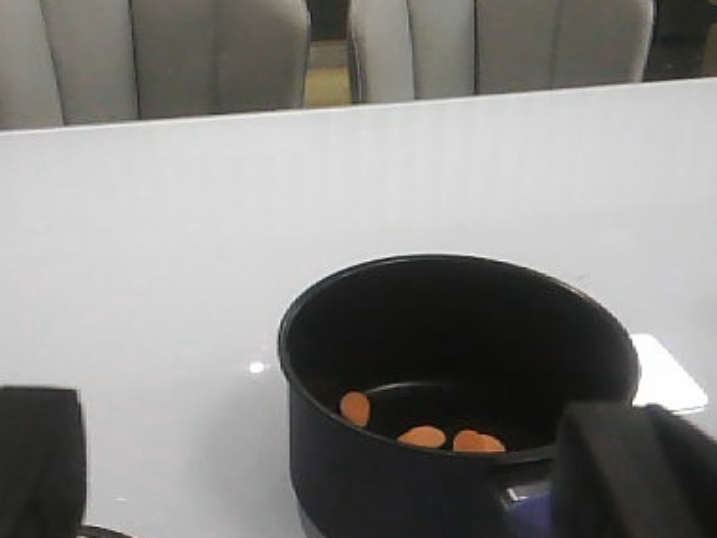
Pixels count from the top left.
Which one's further back, the surface at <527, 143> or the surface at <591, 348>? Answer: It's the surface at <527, 143>.
For this image, determine the depth of the surface at <192, 108>. Answer in centimeters. Answer: Somewhere near 140 cm.
Which one's further back, the surface at <249, 350> or the surface at <111, 49>? Answer: The surface at <111, 49> is deeper.
depth check: the surface at <458, 356> vs the surface at <409, 520>, which is farther Answer: The surface at <458, 356> is more distant.
Judging from the image, how far is the surface at <192, 108> from the surface at <249, 350>, in centimeters? Answer: Close to 89 cm.
